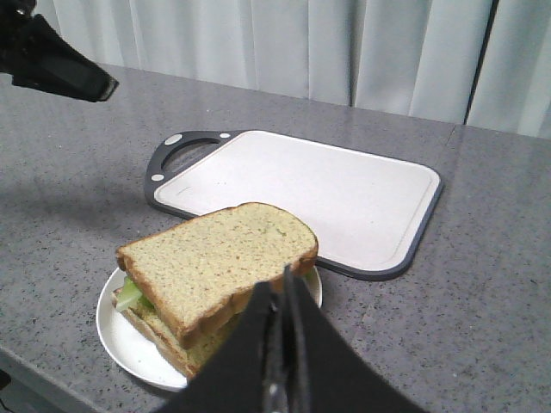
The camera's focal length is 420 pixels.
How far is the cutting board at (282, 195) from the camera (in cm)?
53.0
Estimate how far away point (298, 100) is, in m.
0.814
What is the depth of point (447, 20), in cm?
63.6
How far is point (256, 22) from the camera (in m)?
0.786
